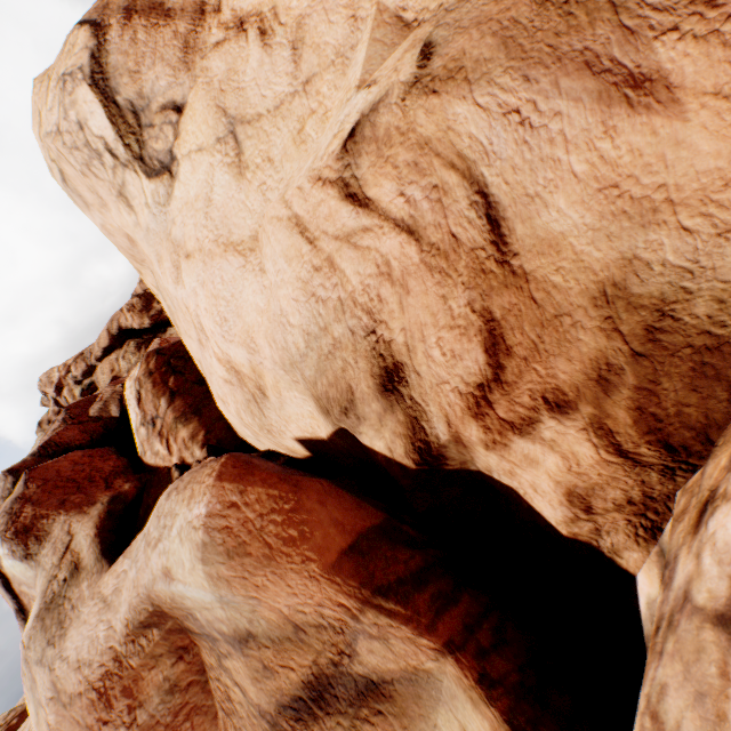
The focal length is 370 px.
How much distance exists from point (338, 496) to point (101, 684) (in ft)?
13.7

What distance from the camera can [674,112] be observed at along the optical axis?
98.4 inches

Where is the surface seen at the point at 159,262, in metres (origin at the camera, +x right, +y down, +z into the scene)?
(-3.91, -1.96, 6.93)

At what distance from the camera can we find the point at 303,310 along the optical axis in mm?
4242

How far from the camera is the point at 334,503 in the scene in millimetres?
3617

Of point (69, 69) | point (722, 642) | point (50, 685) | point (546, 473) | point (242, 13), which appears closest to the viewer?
point (722, 642)

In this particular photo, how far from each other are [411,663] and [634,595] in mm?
2118

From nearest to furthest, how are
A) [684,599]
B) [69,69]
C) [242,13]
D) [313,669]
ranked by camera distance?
[684,599]
[313,669]
[242,13]
[69,69]

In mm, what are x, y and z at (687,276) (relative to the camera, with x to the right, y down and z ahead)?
(2350, -647, 2672)

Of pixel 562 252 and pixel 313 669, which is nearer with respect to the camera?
pixel 562 252

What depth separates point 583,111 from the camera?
2631 mm

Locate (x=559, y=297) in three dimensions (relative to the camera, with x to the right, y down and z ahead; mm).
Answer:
(1585, -556, 2992)

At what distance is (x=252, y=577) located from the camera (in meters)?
3.50

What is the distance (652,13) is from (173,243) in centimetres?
669

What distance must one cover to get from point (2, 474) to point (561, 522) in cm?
1318

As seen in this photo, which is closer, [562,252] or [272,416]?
[562,252]

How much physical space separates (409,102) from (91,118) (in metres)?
7.44

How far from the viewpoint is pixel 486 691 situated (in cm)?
300

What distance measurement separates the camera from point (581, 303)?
2.95 m

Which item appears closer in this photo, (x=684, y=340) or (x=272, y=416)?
(x=684, y=340)

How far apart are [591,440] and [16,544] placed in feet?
32.5

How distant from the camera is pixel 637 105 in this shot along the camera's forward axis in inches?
100

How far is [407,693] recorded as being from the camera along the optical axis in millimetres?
3322
